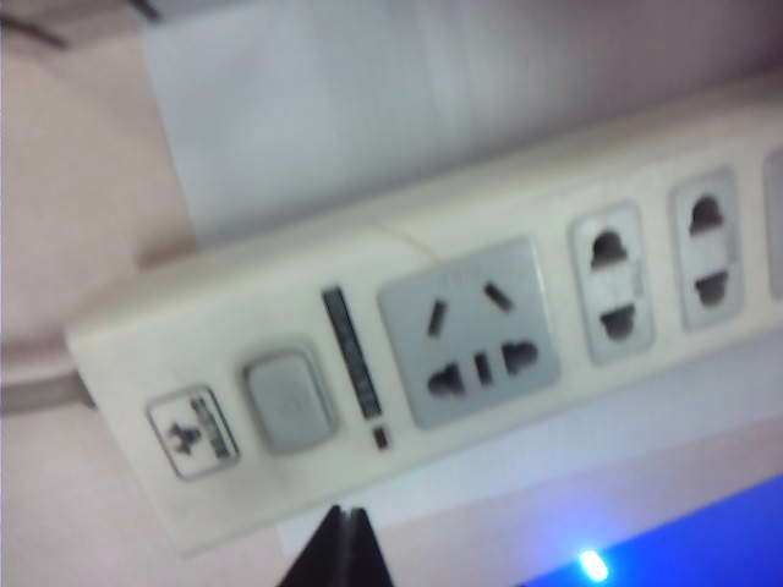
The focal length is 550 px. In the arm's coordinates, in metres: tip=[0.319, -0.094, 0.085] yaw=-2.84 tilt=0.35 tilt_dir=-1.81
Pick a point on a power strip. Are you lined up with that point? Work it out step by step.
Power strip: pixel (270, 373)
Going straight down, the gripper lands at: (338, 452)
Offset right in the image ≈ -0.014 m
Offset up in the image ≈ 0.019 m
Image right, in the arm's axes = (cos(yaw), sin(yaw)) = (cos(-2.84), sin(-2.84)) = (-0.955, -0.297)
Image up, in the arm's axes = (-sin(yaw), cos(yaw)) = (0.297, -0.955)
Move = offset right * image right + offset up * image up = -0.014 * (-0.955, -0.297) + 0.019 * (0.297, -0.955) = (0.019, -0.014) m
New position = tip + move = (0.319, -0.094) + (0.019, -0.014) = (0.338, -0.108) m
Length of the move = sqrt(0.019^2 + (-0.014)^2) = 0.024 m
Lined up (within 0.02 m)? 0.024 >= 0.02, so no
